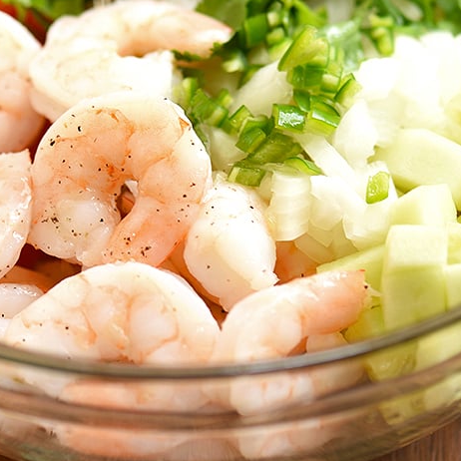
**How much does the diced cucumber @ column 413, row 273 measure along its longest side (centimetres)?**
2.1 cm

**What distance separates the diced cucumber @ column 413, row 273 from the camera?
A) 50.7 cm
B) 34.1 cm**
B)

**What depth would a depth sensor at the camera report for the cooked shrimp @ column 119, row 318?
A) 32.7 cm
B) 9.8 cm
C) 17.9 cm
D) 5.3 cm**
A)

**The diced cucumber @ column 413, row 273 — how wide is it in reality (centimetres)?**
1.3 cm

